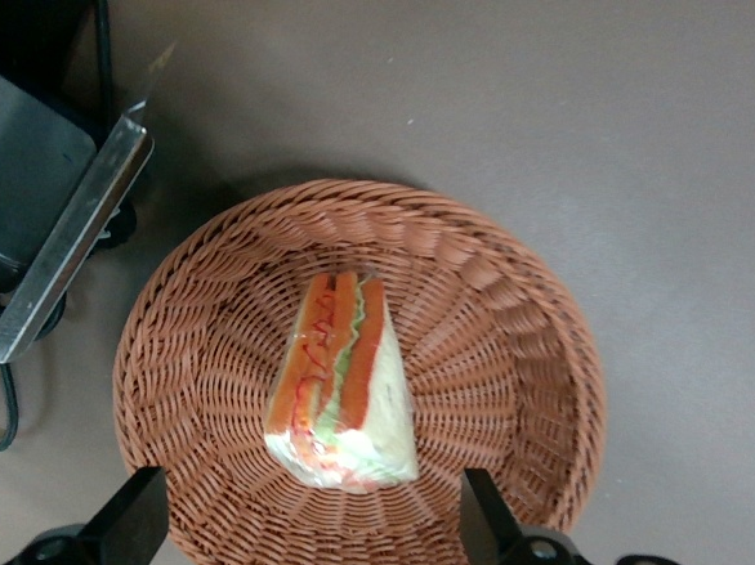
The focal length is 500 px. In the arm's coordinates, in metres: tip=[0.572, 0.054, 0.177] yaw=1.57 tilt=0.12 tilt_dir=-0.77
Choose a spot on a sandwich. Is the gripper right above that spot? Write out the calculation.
Sandwich: pixel (342, 386)
Spot straight below the gripper: (336, 408)
Gap right in the picture ≈ 0.002 m
Gap up in the picture ≈ 0.004 m
Picture right, in the arm's axes = (cos(yaw), sin(yaw)) = (cos(1.57), sin(1.57)) = (0.001, 1.000)
Picture up, in the arm's axes = (-sin(yaw), cos(yaw)) = (-1.000, 0.001)
Move = gap right × picture right + gap up × picture up = 0.002 × (0.001, 1.000) + 0.004 × (-1.000, 0.001) = (-0.004, 0.002) m
New position = tip + move = (0.572, 0.054) + (-0.004, 0.002) = (0.568, 0.056) m
Distance to move = √((-0.004)² + 0.002²) = 0.004 m
Lined up (within 0.02 m)? 0.004 < 0.02, so yes
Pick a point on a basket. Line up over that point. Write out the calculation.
Basket: pixel (505, 323)
Spot straight below the gripper: (336, 408)
Gap right in the picture ≈ 0.094 m
Gap up in the picture ≈ 0.008 m
Picture right, in the arm's axes = (cos(yaw), sin(yaw)) = (cos(1.57), sin(1.57)) = (0.001, 1.000)
Picture up, in the arm's axes = (-sin(yaw), cos(yaw)) = (-1.000, 0.001)
Move = gap right × picture right + gap up × picture up = 0.094 × (0.001, 1.000) + 0.008 × (-1.000, 0.001) = (-0.008, 0.094) m
New position = tip + move = (0.572, 0.054) + (-0.008, 0.094) = (0.564, 0.148) m
Distance to move = √((-0.008)² + 0.094²) = 0.094 m
Already lined up (within 0.02 m)? 0.094 ≥ 0.02, so no
